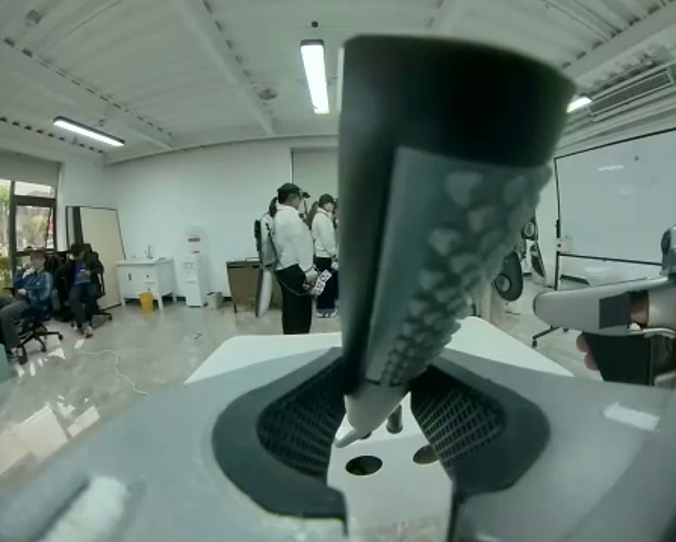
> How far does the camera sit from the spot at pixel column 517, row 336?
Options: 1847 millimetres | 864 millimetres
1847 millimetres
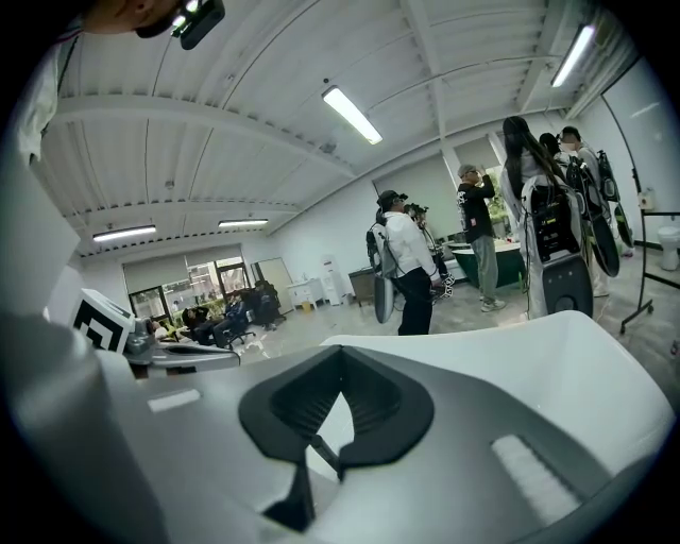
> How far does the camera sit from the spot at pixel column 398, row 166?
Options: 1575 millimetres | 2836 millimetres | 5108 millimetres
2836 millimetres
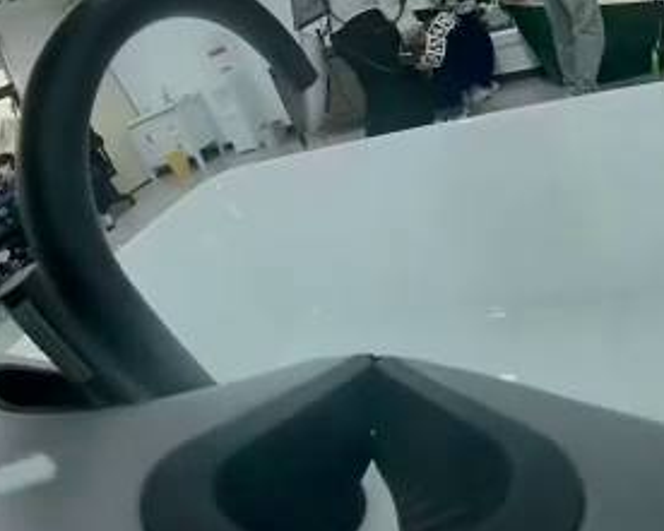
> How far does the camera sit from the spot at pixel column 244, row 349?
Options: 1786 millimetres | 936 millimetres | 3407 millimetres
936 millimetres
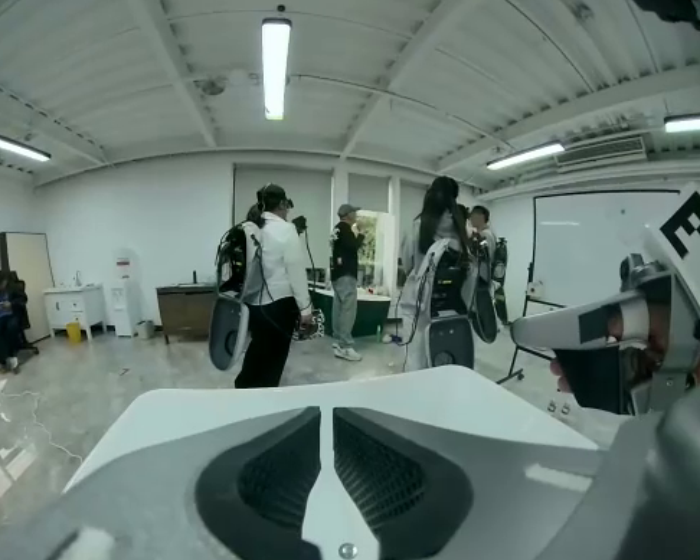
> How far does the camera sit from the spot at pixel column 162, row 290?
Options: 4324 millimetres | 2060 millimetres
2060 millimetres
